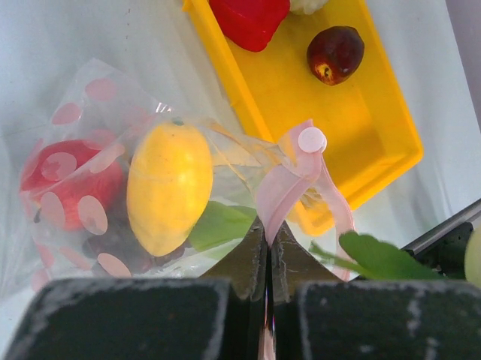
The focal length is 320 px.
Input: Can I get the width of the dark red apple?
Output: Approx. 82 millimeters
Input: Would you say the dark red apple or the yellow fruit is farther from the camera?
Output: The dark red apple
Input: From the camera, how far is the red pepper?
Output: Approx. 374 millimeters
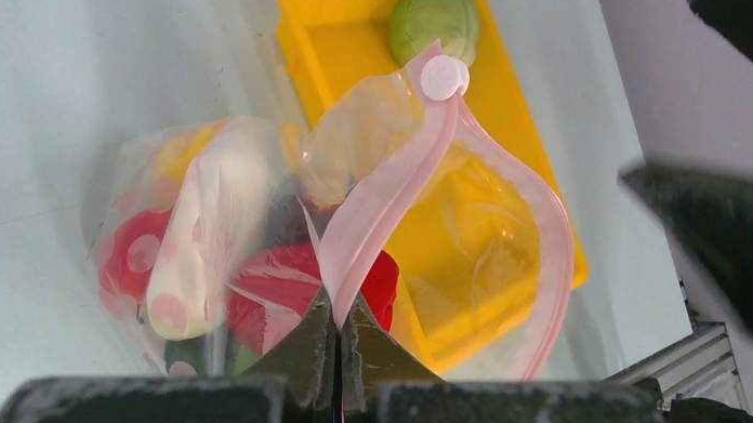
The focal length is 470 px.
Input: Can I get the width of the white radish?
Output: Approx. 54 millimeters
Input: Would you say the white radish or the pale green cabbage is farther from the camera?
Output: The pale green cabbage
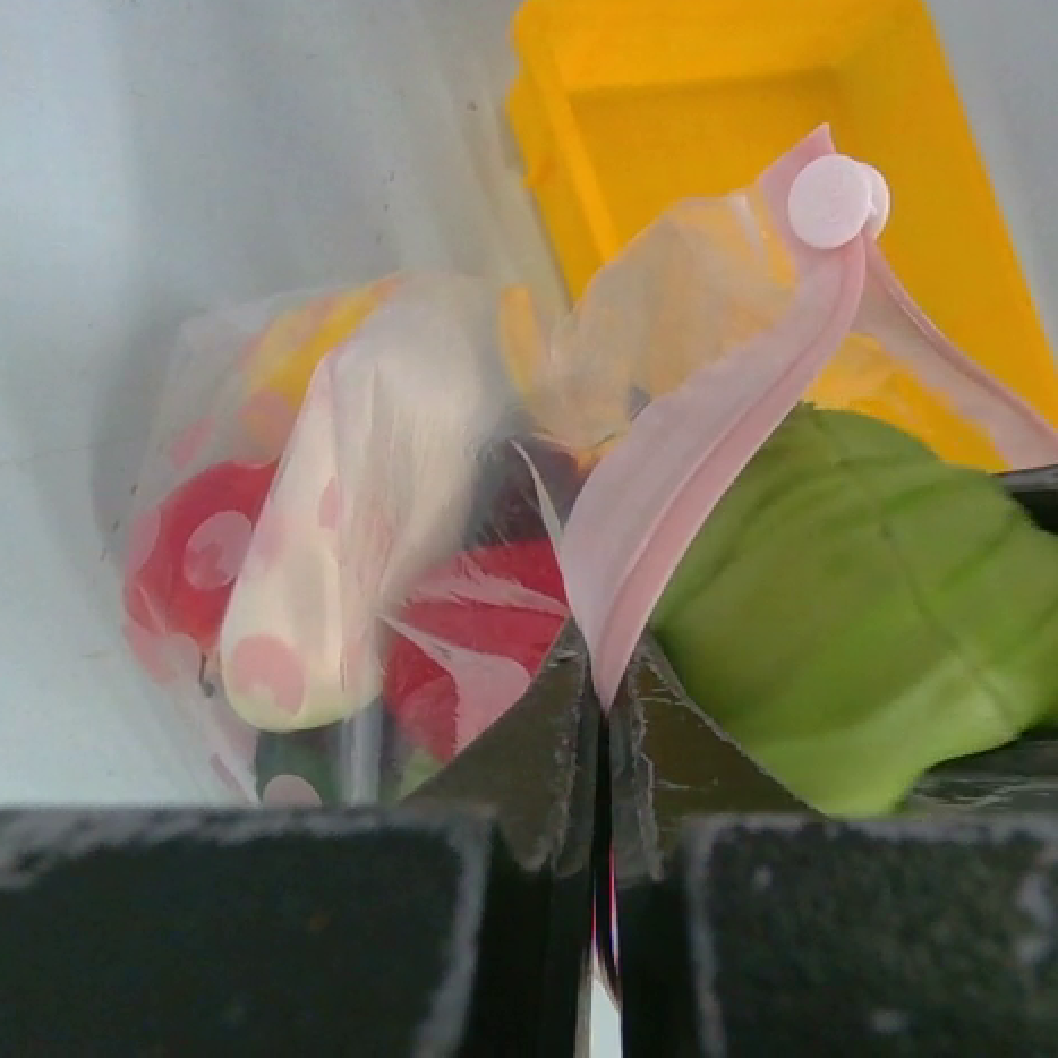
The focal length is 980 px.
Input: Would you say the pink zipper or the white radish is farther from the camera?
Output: The white radish
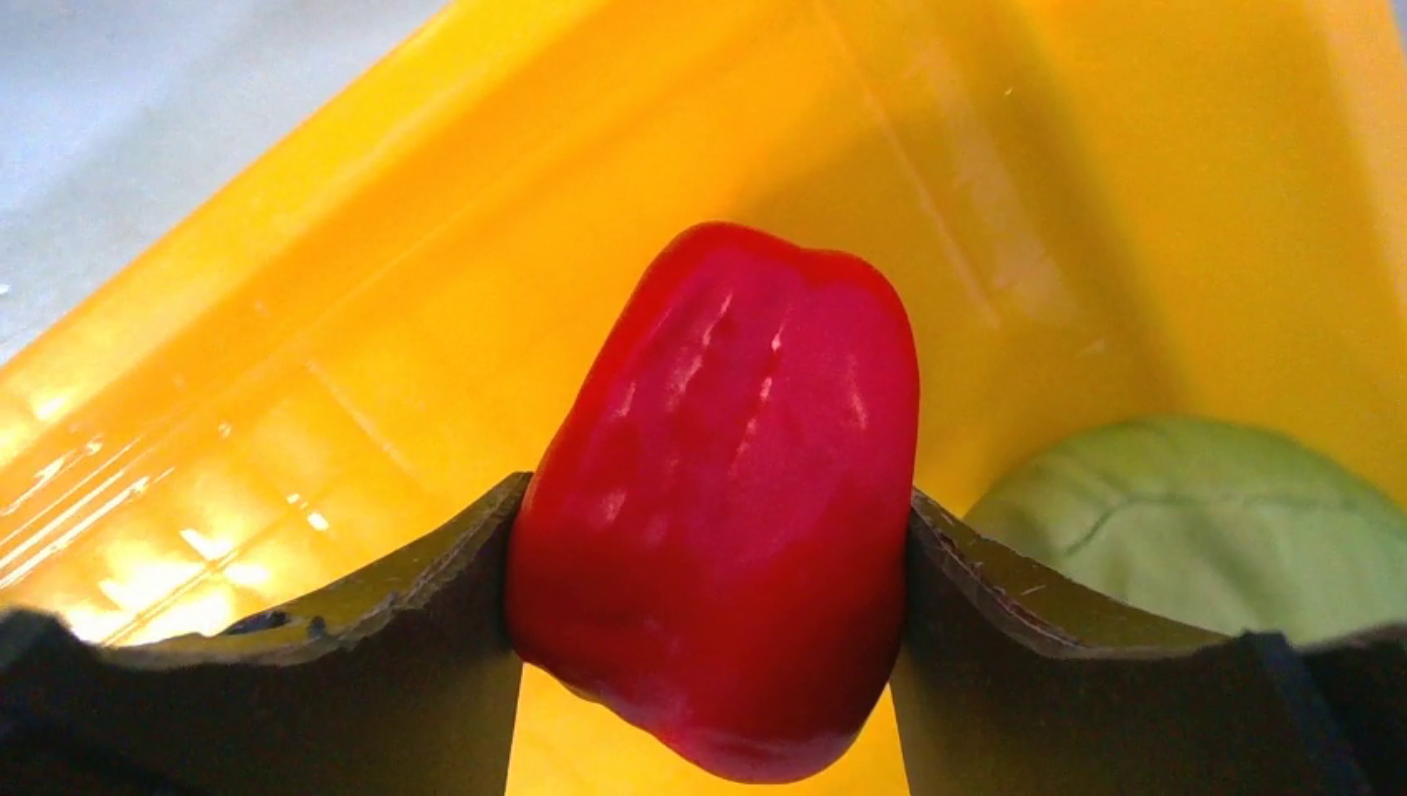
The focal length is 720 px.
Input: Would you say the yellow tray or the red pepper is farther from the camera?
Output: The yellow tray
